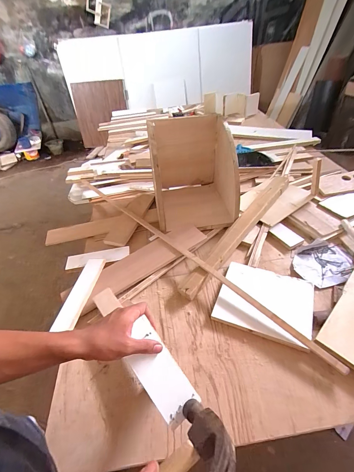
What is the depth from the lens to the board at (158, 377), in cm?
39.9
